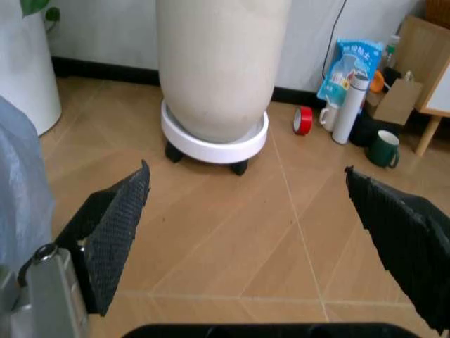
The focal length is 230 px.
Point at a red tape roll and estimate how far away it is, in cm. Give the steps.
Pixel: (302, 120)
Edge pixels: (293, 120), (312, 120)
Size in pixels = 312 − 293 = 19 px
True size ≈ 8.2 cm
Distance = focal length × true size ÷ size in pixels = 230 × 8.2 ÷ 19 = 99.3 cm
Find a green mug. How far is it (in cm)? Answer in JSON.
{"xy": [384, 148], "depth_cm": 89.5}
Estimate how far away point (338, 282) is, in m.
0.574
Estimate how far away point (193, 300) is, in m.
0.498
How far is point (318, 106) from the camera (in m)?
1.213
